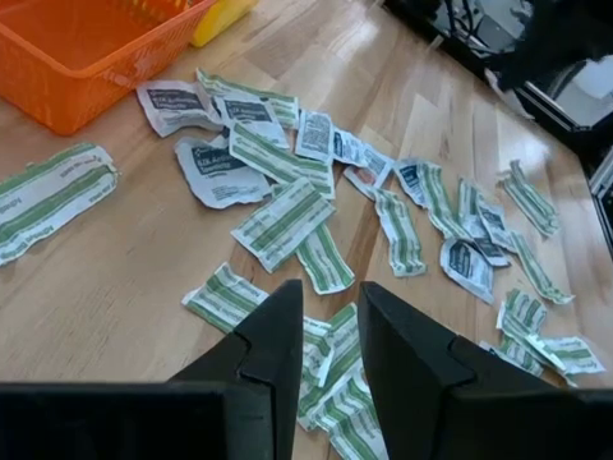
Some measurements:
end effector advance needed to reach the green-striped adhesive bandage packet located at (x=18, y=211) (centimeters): 9
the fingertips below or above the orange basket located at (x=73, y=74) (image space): below
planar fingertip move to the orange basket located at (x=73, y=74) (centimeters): 11 left, 6 up
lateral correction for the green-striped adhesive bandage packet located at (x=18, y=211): left
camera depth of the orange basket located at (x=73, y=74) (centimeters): 19
